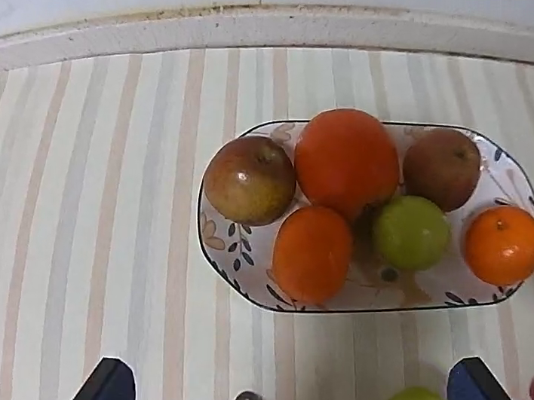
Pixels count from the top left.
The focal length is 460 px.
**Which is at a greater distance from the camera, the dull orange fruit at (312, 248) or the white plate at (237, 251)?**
The white plate

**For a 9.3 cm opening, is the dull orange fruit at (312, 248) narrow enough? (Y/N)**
Y

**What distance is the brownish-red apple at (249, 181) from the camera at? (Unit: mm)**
Approximately 306 mm

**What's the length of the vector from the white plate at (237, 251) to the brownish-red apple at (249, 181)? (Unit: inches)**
Approximately 2.4 in

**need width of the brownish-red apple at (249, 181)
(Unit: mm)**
Approximately 61 mm

